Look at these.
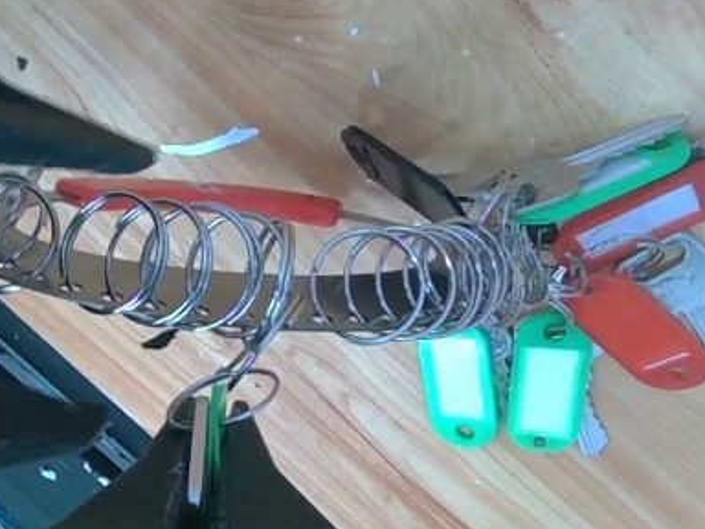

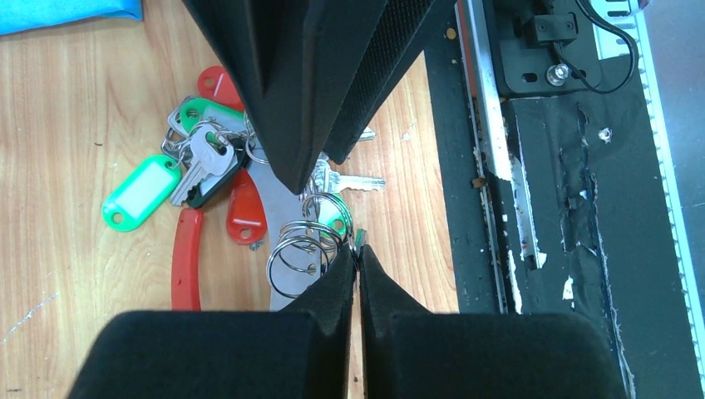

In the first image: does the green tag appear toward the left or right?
right
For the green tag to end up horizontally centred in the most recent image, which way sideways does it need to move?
right
